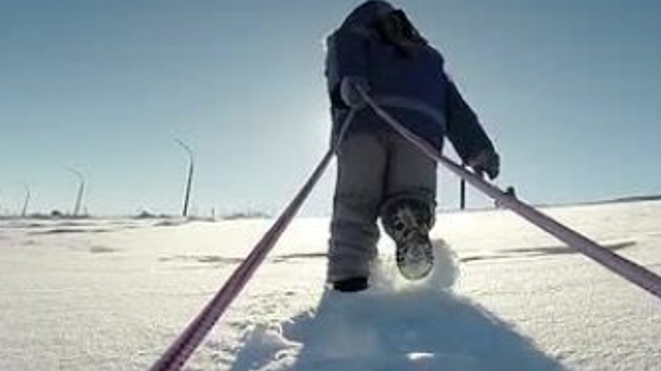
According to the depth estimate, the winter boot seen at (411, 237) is 335 cm from the camera.
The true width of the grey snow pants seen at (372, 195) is 38 cm.
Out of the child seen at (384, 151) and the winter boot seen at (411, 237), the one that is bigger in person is the child.
